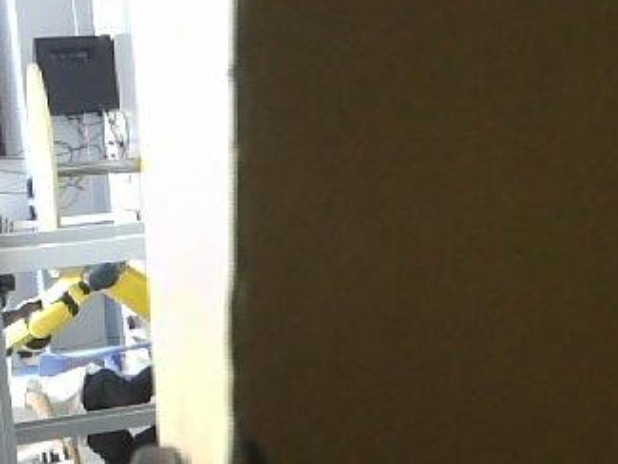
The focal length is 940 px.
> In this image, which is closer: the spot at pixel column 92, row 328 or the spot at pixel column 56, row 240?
spot at pixel column 56, row 240
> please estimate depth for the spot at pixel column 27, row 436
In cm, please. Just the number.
229
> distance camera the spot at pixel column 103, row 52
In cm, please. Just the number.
543
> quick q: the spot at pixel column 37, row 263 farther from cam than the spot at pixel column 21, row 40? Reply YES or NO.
NO
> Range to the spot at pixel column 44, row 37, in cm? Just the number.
553
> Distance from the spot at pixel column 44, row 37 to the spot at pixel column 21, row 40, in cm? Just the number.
14
